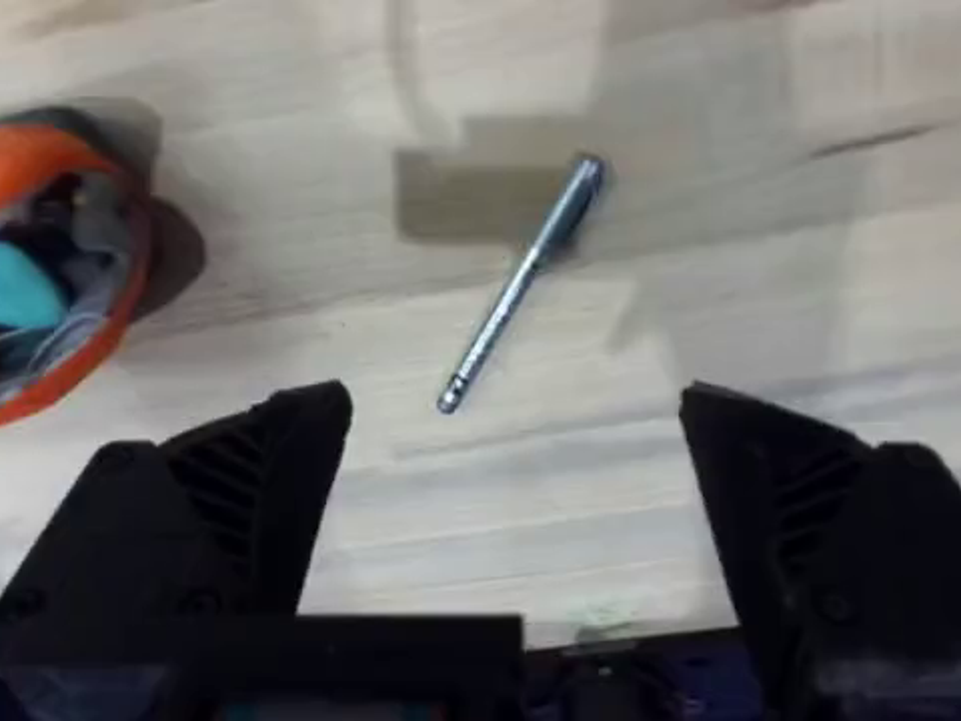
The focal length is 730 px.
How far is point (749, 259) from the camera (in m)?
0.33
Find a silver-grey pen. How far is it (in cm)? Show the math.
Position in the image: (519, 285)
Edges: (448, 414), (599, 159)
Apparent span = sqrt((599 - 448)^2 + (414 - 159)^2) = 296 px
True span: about 14.1 cm
Depth = focal length * true span / apparent span = 730 * 14.1 / 296 = 34.8 cm
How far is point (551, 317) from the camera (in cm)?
34.2
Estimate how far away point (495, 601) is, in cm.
43.0
